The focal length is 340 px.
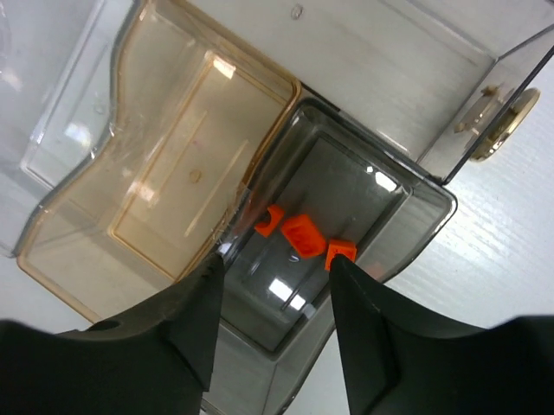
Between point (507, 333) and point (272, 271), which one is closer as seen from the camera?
point (507, 333)

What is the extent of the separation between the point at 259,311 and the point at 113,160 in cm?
13.2

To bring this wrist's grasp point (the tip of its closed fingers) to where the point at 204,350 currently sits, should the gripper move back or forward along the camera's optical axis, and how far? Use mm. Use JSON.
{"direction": "back", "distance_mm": 53}

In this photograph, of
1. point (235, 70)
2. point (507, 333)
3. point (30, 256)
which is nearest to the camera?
point (507, 333)

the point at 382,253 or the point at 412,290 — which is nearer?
the point at 382,253

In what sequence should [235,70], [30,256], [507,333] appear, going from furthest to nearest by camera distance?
[235,70] > [30,256] > [507,333]

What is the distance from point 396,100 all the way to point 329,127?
0.041 meters

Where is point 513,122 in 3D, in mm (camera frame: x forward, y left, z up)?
(147, -101, 38)

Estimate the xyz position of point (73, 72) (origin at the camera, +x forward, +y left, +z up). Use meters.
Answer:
(0.226, 0.140, 0.093)

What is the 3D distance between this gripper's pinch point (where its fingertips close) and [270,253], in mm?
74

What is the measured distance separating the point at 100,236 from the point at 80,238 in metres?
0.018

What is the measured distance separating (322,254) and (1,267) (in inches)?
9.80

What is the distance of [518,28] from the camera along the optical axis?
0.179 meters

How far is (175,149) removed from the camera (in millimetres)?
222

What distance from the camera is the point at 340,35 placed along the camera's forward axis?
0.640ft

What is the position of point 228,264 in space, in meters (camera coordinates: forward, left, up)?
(0.227, 0.035, -0.036)

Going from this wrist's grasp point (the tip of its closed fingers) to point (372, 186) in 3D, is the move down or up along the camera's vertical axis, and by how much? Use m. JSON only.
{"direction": "up", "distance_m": 0.037}

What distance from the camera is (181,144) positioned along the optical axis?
0.221 m

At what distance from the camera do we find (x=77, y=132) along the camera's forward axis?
0.233m

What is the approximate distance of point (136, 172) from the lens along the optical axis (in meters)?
0.226

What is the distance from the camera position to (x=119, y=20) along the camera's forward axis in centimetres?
21.5

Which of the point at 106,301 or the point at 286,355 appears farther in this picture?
the point at 286,355

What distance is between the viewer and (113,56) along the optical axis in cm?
15.2

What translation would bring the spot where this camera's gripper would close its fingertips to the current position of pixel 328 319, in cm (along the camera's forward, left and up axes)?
(4.6, -2.9, -4.0)

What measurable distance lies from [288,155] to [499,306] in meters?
0.157

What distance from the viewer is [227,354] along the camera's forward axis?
0.222 meters

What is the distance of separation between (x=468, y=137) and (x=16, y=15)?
0.945ft
